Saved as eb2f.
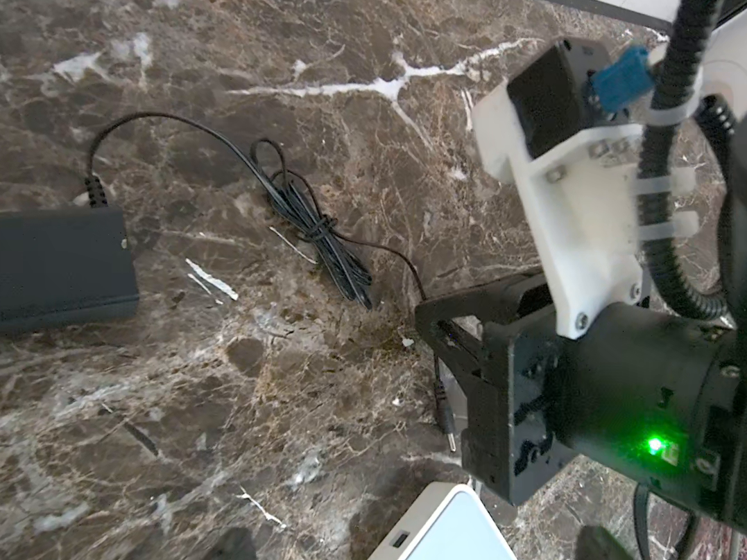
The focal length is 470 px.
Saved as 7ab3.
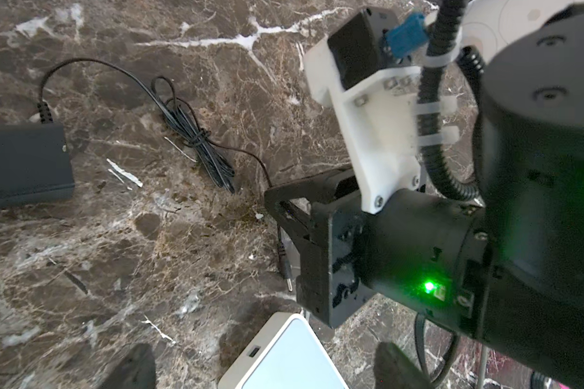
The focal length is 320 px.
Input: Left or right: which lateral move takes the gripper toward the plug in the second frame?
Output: left
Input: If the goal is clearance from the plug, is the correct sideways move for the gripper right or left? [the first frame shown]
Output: right
